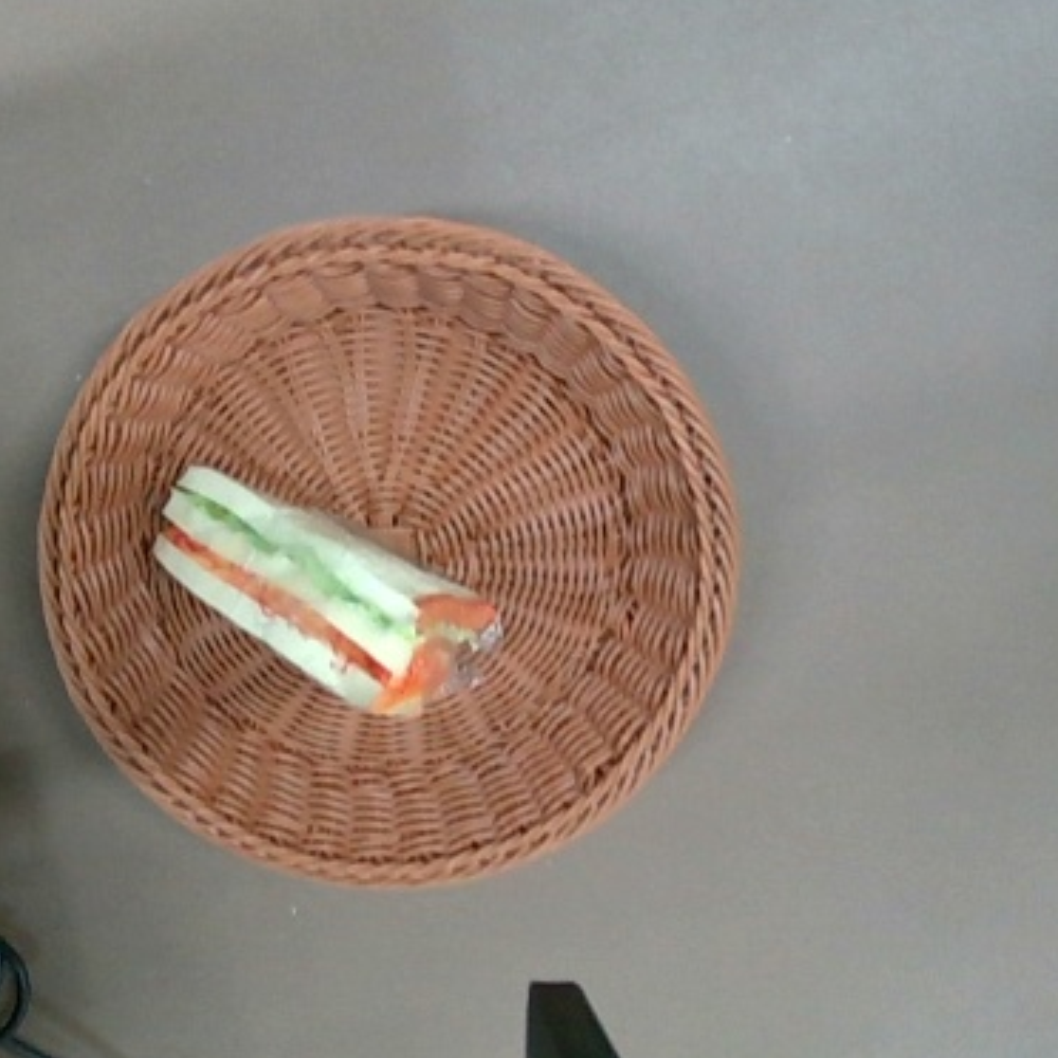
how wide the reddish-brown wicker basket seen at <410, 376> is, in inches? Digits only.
11.6
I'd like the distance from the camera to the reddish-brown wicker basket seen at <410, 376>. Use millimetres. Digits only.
485
